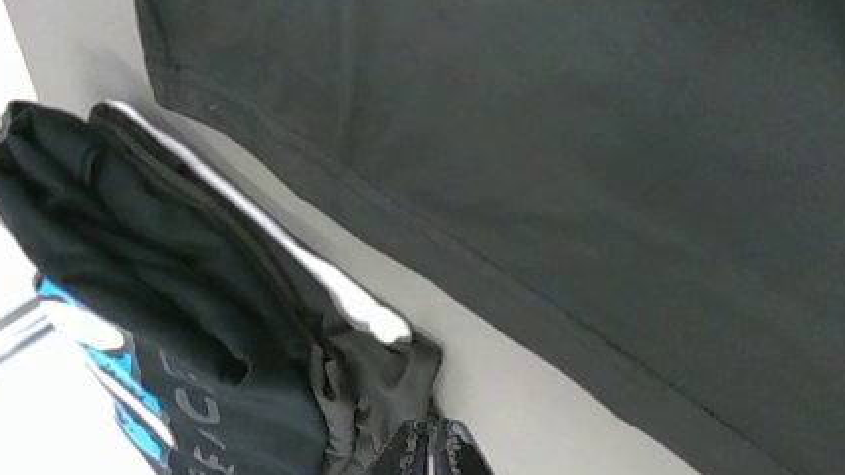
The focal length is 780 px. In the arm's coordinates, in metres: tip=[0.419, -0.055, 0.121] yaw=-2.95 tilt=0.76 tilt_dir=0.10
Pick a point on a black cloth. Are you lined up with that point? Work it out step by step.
Black cloth: at (703, 121)
Where the gripper would land if it went straight down: (695, 211)
Error right in the picture ~ -0.003 m
Error up in the picture ~ 0.024 m
Picture right, in the arm's axes = (cos(yaw), sin(yaw)) = (cos(-2.95), sin(-2.95)) = (-0.982, -0.190)
Picture up, in the arm's axes = (-sin(yaw), cos(yaw)) = (0.190, -0.982)
Move = error right * picture right + error up * picture up = -0.003 * (-0.982, -0.190) + 0.024 * (0.190, -0.982) = (0.008, -0.023) m
Target = tip + move = (0.419, -0.055) + (0.008, -0.023) = (0.427, -0.078) m
Length of the move = sqrt(0.008**2 + (-0.023)**2) = 0.024 m
Lined up (within 0.02 m)? 0.024 >= 0.02, so no
